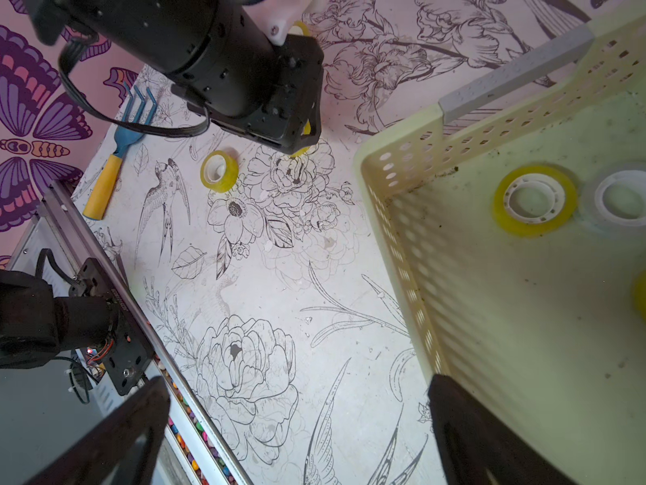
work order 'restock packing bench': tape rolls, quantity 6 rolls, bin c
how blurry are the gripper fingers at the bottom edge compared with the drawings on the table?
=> noticeably blurrier
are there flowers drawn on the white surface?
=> yes, there are flowers drawn on it.
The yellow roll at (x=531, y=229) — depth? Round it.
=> 0.22 m
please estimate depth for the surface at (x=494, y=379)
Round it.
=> 0.22 m
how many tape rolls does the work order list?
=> the work order lists 6 rolls of tape.
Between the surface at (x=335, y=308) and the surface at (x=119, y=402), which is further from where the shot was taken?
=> The surface at (x=119, y=402)
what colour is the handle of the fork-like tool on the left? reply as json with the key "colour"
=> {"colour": "yellow"}
